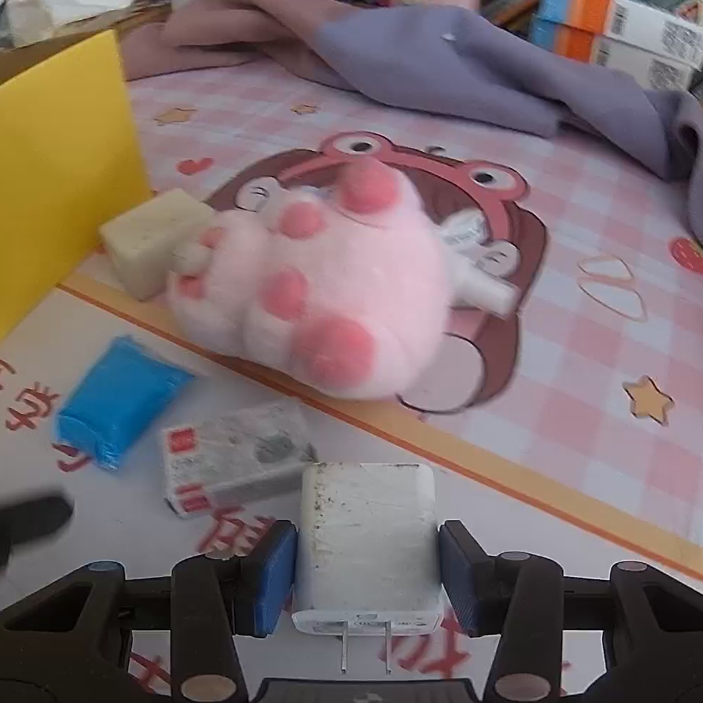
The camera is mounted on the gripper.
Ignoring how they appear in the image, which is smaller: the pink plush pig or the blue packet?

the blue packet

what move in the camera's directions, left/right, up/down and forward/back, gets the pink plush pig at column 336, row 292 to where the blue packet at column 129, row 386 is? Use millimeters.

left by 84 millimeters / down by 27 millimeters / forward by 33 millimeters

